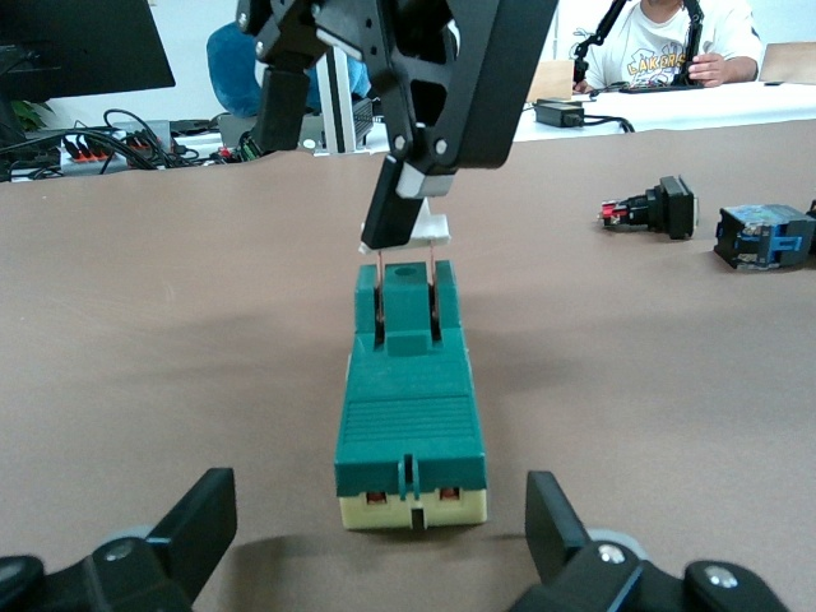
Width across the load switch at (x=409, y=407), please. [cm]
4.2
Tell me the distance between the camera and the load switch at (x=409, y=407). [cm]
15.6
